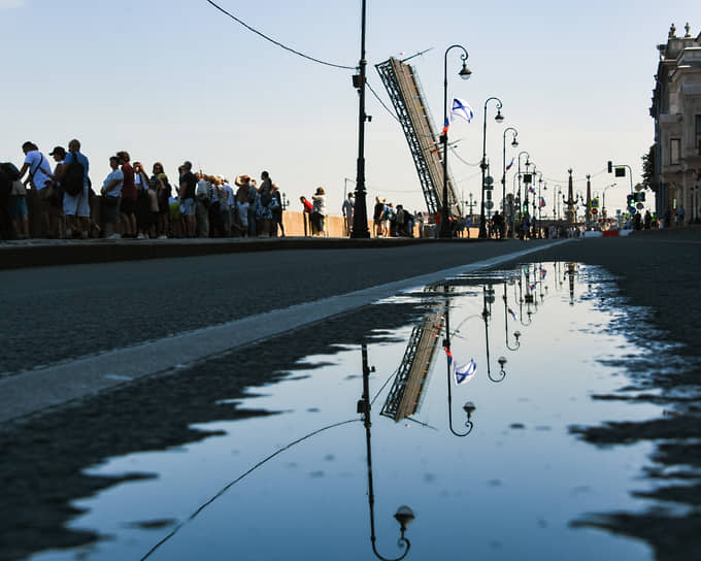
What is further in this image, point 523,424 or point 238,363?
point 238,363

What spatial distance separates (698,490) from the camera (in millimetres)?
1506

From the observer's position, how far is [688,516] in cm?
136

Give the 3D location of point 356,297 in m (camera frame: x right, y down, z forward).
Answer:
(0.04, 0.11, 6.42)

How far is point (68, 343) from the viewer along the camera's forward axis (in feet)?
13.4

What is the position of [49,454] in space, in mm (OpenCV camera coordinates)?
(-584, 338, 1916)

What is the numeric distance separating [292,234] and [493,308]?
3006cm

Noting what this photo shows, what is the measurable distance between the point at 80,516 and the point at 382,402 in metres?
1.06

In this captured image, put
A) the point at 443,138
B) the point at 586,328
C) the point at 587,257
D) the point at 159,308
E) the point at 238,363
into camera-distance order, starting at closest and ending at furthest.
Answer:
1. the point at 238,363
2. the point at 586,328
3. the point at 159,308
4. the point at 587,257
5. the point at 443,138

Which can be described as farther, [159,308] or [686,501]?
[159,308]

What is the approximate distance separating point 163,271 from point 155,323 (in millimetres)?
6811

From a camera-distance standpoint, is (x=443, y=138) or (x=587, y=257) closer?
(x=587, y=257)

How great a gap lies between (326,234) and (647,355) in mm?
35216

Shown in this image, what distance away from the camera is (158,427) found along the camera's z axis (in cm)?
217

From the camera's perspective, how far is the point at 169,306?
6.08 meters

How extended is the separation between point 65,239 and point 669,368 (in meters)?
14.9

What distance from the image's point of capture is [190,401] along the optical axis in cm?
252

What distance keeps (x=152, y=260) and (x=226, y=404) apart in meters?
13.8

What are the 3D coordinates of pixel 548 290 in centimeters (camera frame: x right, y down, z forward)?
(141, 7, 702)

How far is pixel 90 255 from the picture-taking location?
14547mm

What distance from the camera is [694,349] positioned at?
347 cm

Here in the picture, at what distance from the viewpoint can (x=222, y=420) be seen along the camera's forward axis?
2.24 m

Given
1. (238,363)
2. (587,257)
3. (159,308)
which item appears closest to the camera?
(238,363)
